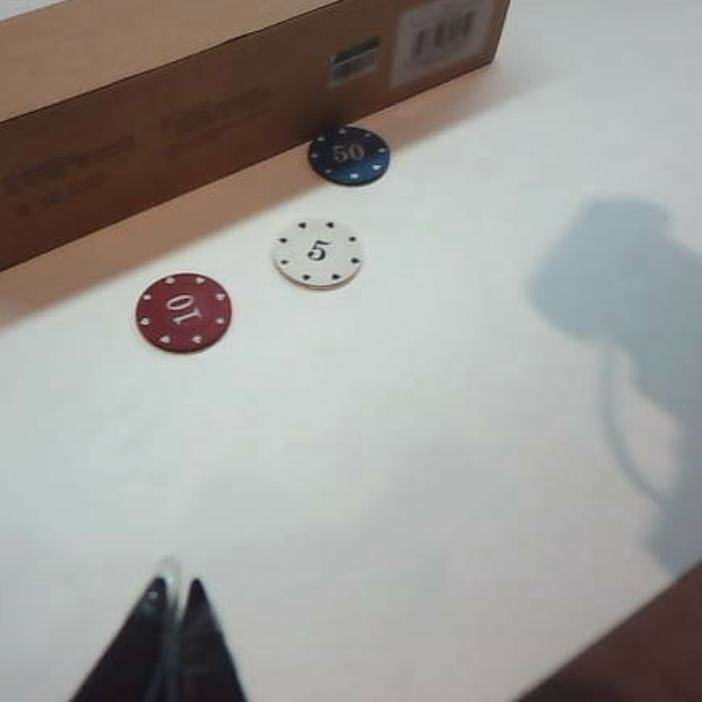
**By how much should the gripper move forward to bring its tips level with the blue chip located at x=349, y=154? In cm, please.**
27.4

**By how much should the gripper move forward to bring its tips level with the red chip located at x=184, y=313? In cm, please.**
18.9

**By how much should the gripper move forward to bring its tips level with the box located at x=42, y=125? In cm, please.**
20.5

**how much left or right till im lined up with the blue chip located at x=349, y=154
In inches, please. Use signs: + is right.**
+2.2

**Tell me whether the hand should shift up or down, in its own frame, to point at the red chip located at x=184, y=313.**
down

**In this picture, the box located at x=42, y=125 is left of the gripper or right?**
left

